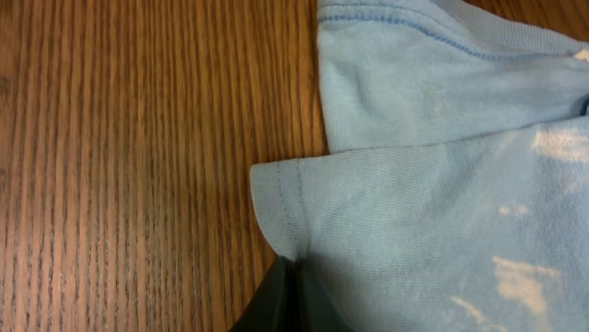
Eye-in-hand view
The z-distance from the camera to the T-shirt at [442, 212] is 10.5 centimetres.
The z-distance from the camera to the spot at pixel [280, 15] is 11.8 centimetres.
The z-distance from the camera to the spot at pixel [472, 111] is 11.2 centimetres.
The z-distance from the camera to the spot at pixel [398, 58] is 10.9 centimetres.
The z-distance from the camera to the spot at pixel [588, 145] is 10.8 centimetres.
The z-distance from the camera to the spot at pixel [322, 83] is 10.9 centimetres.
